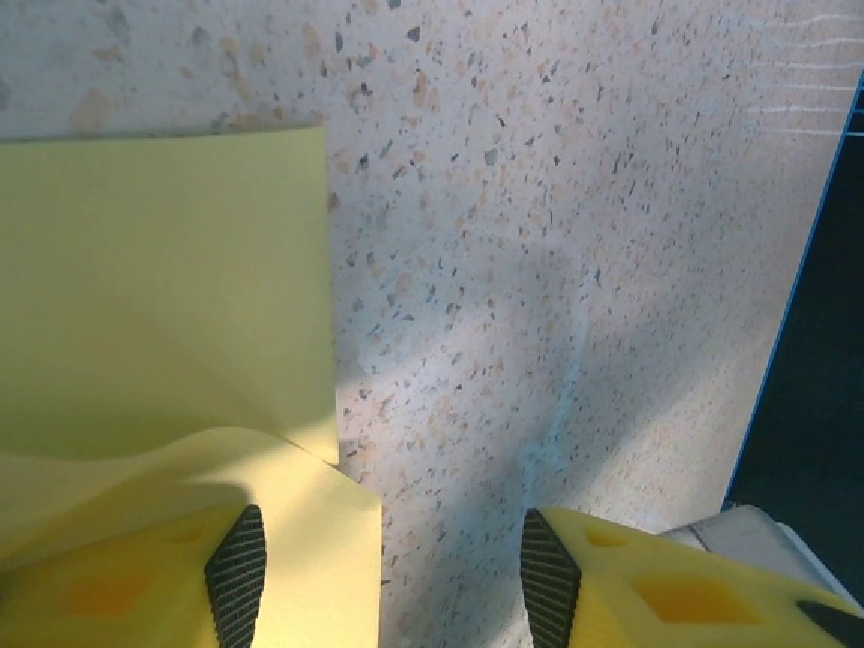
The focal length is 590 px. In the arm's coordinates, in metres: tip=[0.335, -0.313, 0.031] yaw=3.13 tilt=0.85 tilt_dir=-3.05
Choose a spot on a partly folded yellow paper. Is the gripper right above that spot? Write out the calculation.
Partly folded yellow paper: pixel (114, 291)
Going straight down, the gripper lands at: (316, 483)
Offset right in the picture ~ -0.028 m
Offset up in the picture ~ 0.044 m
Picture right, in the arm's axes = (cos(yaw), sin(yaw)) = (cos(3.13), sin(3.13)) = (-1.000, 0.012)
Picture up, in the arm's axes = (-sin(yaw), cos(yaw)) = (-0.012, -1.000)
Move = offset right * picture right + offset up * picture up = -0.028 * (-1.000, 0.012) + 0.044 * (-0.012, -1.000) = (0.027, -0.044) m
New position = tip + move = (0.335, -0.313) + (0.027, -0.044) = (0.362, -0.357) m
Length of the move = sqrt(0.027**2 + (-0.044)**2) = 0.052 m
Lined up (within 0.02 m)? 0.052 >= 0.02, so no
